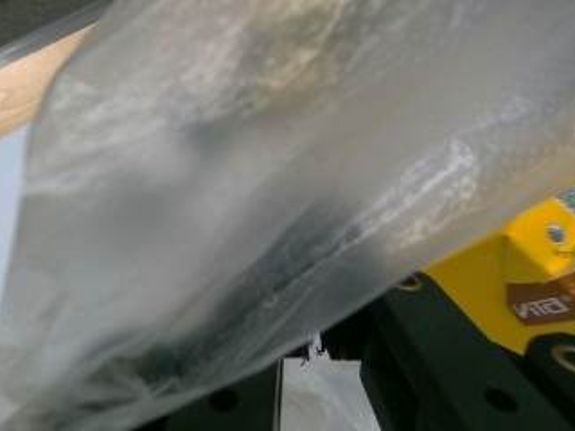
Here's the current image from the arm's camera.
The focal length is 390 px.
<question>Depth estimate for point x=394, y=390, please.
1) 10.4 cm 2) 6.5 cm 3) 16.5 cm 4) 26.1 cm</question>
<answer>2) 6.5 cm</answer>
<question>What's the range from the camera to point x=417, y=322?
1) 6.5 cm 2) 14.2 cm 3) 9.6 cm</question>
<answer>1) 6.5 cm</answer>
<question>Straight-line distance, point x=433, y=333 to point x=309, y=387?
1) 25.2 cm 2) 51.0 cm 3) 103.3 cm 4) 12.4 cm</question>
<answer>4) 12.4 cm</answer>
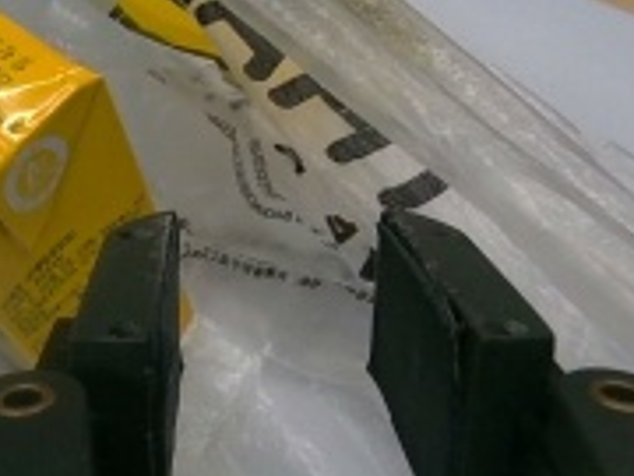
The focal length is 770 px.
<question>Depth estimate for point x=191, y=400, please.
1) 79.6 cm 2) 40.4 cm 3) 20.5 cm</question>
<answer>3) 20.5 cm</answer>
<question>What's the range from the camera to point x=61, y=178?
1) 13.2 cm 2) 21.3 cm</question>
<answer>1) 13.2 cm</answer>
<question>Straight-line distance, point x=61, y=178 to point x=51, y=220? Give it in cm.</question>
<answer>0.9 cm.</answer>
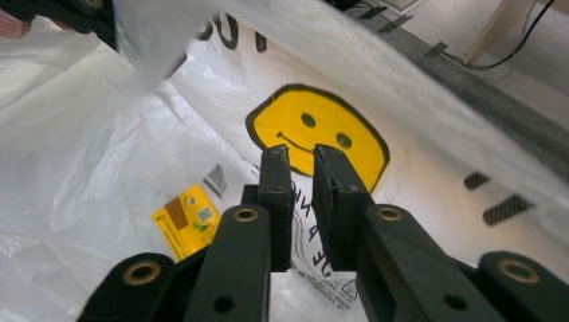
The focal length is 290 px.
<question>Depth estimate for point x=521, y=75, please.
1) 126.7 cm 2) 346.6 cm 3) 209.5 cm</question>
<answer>1) 126.7 cm</answer>
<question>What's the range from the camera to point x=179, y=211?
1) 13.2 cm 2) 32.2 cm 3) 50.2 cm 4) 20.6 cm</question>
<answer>4) 20.6 cm</answer>
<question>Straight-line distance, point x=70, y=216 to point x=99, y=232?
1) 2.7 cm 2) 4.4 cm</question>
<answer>2) 4.4 cm</answer>
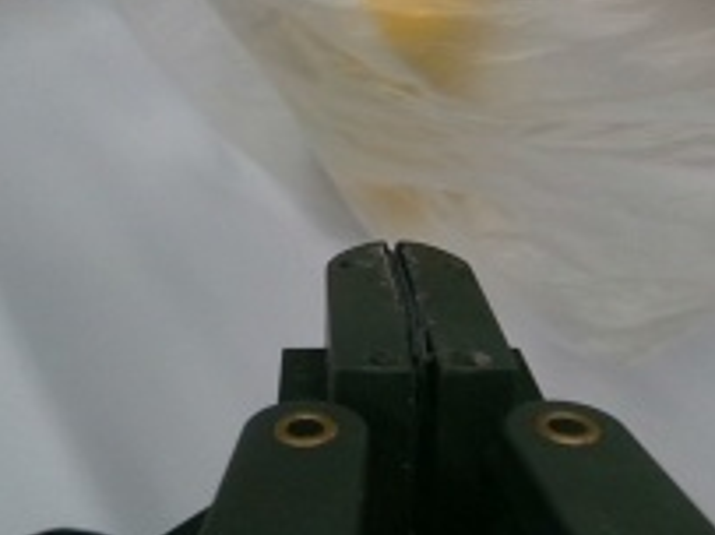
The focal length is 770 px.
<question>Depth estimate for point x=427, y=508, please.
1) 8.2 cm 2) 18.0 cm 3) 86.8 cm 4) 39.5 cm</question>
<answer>1) 8.2 cm</answer>
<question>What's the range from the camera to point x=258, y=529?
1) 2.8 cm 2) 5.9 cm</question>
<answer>2) 5.9 cm</answer>
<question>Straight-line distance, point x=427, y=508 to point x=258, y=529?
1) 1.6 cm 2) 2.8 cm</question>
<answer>2) 2.8 cm</answer>
